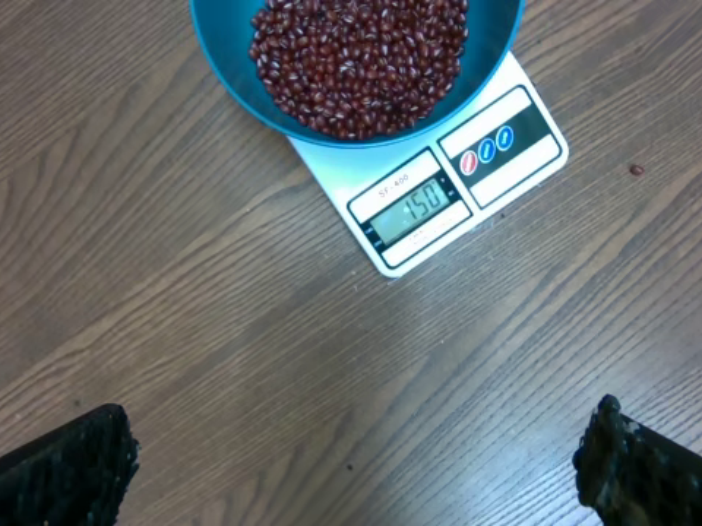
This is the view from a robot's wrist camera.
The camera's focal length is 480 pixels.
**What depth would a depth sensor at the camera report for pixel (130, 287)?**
I'd estimate 35.4 centimeters.

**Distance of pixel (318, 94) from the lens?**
I'd estimate 28.2 centimeters.

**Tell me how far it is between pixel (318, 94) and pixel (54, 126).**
Around 21.1 centimeters.

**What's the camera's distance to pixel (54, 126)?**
35.3 centimeters, roughly.

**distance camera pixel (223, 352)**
About 35.1 centimeters from the camera.

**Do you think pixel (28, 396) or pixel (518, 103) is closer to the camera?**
I'd say pixel (518, 103).

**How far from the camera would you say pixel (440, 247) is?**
32.5 centimeters, roughly.

